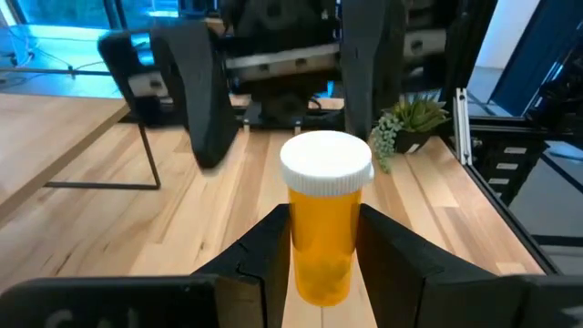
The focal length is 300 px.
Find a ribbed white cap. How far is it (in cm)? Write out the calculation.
Position in the image: (326, 158)
Edges: (281, 163), (371, 163)
Span in pixels = 371 - 281 = 90 px
Actual span ~ 2.5 cm
Depth = focal length * actual span / span in pixels = 300 * 2.5 / 90 = 8.3 cm
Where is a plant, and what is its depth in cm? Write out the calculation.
Position in the image: (420, 113)
Edges: (393, 112), (446, 112)
Span in pixels = 446 - 393 = 53 px
Actual span ~ 9.3 cm
Depth = focal length * actual span / span in pixels = 300 * 9.3 / 53 = 52.6 cm
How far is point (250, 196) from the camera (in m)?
0.460
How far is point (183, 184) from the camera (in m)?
0.478
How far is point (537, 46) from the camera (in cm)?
251.5
